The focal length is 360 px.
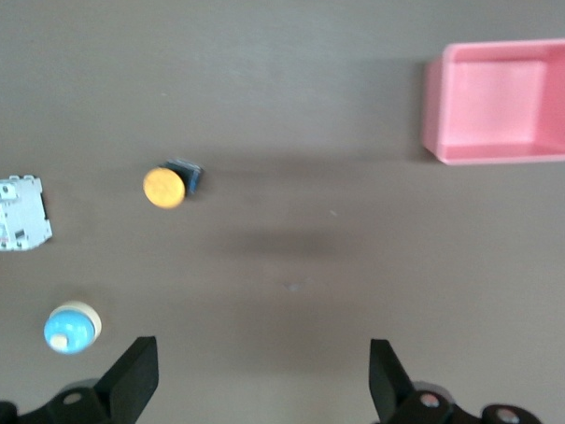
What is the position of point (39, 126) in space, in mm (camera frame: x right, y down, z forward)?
(-277, -98, 417)

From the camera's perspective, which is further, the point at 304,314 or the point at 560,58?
the point at 304,314

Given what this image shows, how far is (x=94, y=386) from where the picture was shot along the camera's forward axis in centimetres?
11.4

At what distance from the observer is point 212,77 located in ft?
1.318

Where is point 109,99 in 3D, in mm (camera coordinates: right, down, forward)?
(-193, -126, 409)

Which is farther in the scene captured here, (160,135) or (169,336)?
(169,336)

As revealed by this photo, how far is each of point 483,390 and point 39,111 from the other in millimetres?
686

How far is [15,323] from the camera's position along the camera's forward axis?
1.601ft

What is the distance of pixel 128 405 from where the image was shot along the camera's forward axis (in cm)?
12.3

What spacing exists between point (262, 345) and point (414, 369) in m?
0.217

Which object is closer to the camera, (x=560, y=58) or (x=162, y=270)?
(x=560, y=58)

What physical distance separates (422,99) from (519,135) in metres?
0.125

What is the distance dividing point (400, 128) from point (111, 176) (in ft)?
1.126

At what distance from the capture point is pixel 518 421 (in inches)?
3.58

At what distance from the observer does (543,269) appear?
45.9 centimetres

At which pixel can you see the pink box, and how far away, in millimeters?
(502, 98), 402 millimeters

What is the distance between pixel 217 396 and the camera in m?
0.517

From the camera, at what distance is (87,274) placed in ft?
1.531
